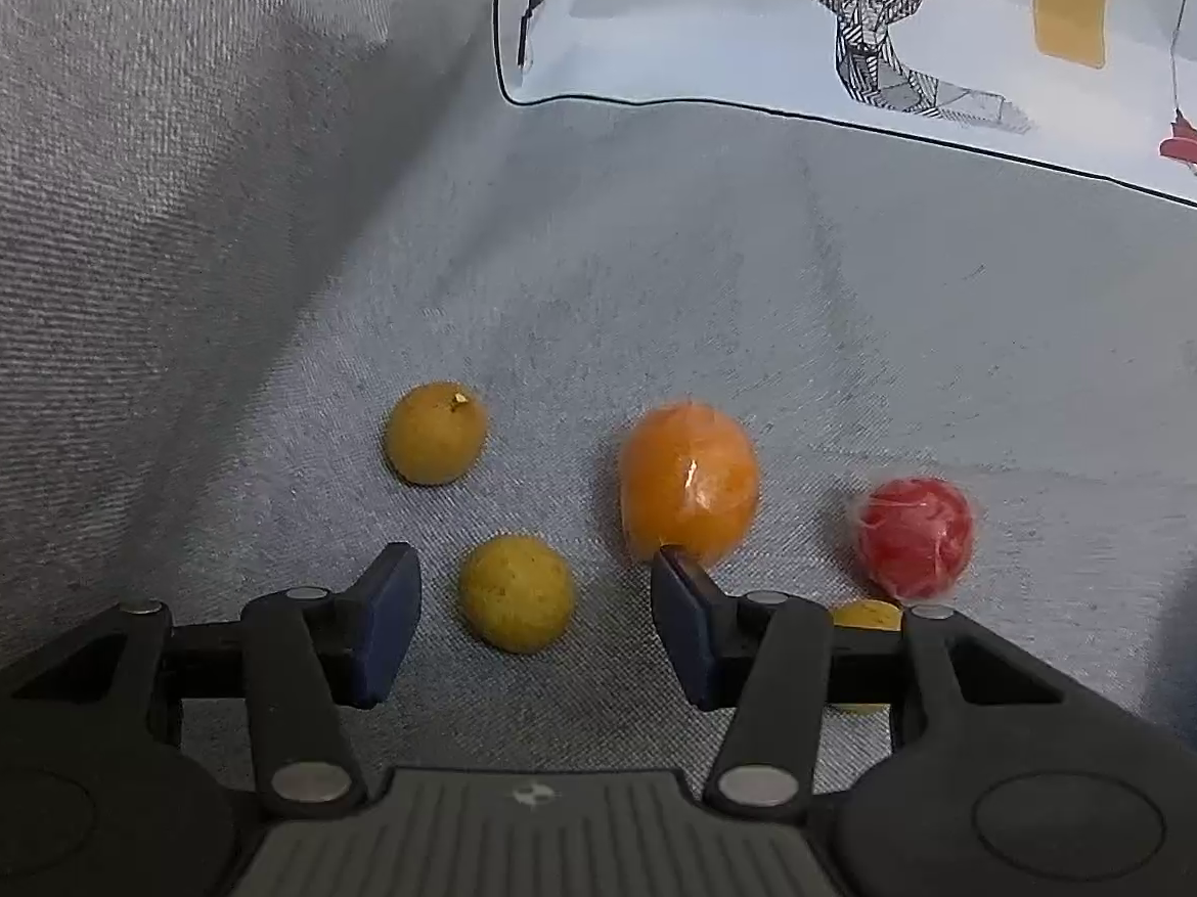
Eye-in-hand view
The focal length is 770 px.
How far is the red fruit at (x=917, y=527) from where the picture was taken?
0.17 m
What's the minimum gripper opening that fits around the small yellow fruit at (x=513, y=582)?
0.03 m
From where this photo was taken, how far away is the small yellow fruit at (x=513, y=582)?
0.17 m
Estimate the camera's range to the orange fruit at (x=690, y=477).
0.18 m
